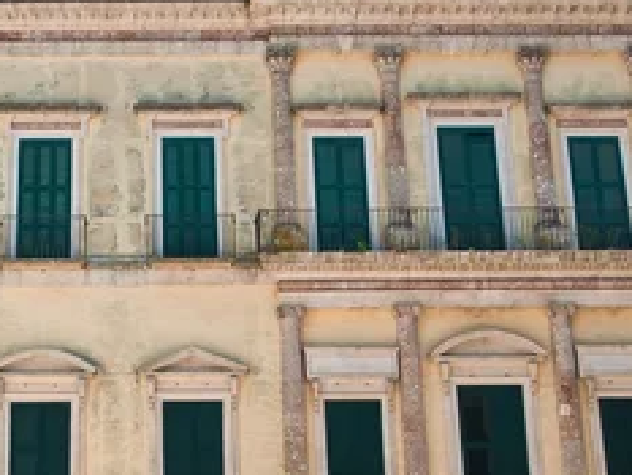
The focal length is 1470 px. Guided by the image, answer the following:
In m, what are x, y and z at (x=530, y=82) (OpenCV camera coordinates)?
(3.50, -2.55, 25.07)

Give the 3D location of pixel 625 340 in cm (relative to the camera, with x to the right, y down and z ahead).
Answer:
(476, 161, 2370)

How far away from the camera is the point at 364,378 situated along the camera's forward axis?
22.9 m

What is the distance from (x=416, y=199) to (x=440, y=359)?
2747 mm

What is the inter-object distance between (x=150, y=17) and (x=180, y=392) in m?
6.44

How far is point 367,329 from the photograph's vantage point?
23.3m

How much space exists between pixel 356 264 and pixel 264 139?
2.79 meters

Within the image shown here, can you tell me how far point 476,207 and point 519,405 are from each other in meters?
3.32

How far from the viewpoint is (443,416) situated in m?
23.0

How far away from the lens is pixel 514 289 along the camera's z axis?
77.4ft

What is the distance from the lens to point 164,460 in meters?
22.3

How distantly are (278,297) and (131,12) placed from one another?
217 inches

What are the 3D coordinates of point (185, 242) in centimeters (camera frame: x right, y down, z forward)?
(-209, 9, 2366)

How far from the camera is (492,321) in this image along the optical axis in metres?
23.5

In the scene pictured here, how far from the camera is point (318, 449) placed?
22.6m

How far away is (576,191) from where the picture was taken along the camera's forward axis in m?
24.8

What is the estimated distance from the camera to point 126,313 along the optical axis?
75.4ft

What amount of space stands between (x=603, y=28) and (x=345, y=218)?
5566 millimetres
